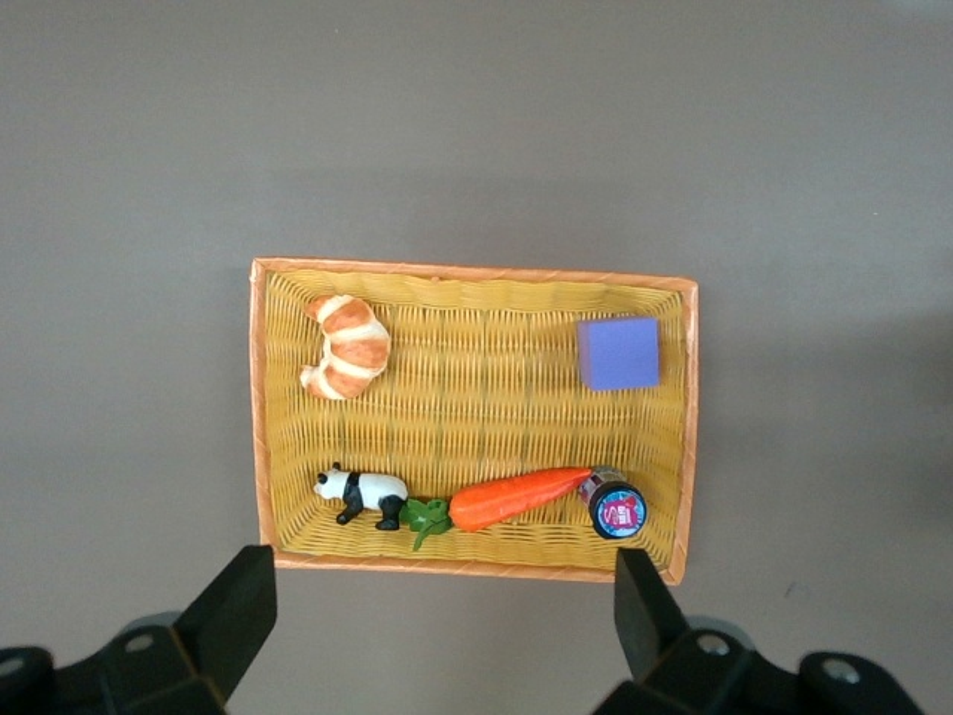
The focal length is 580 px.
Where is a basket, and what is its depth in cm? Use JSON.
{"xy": [481, 398], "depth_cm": 57.5}
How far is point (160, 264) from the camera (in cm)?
56.4
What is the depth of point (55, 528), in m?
0.591
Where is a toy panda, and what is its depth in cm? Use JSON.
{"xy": [381, 492], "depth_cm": 55.4}
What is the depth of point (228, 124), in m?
0.550
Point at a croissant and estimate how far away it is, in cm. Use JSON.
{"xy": [355, 353], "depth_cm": 51.9}
